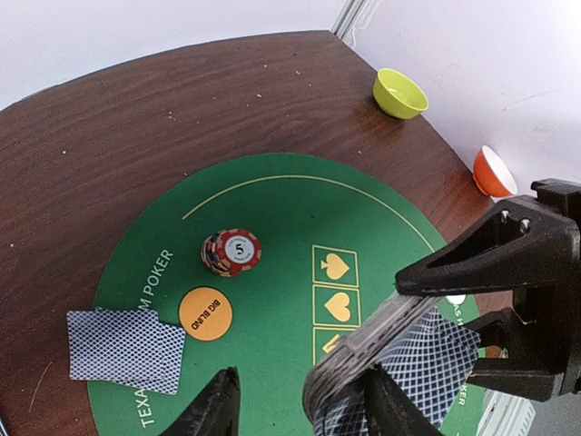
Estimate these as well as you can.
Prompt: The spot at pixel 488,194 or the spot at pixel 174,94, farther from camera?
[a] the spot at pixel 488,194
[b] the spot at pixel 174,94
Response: [a] the spot at pixel 488,194

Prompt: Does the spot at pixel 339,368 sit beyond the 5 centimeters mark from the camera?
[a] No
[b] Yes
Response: [b] Yes

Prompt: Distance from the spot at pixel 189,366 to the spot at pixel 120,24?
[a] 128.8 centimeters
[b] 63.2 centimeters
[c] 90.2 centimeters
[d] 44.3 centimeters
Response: [d] 44.3 centimeters

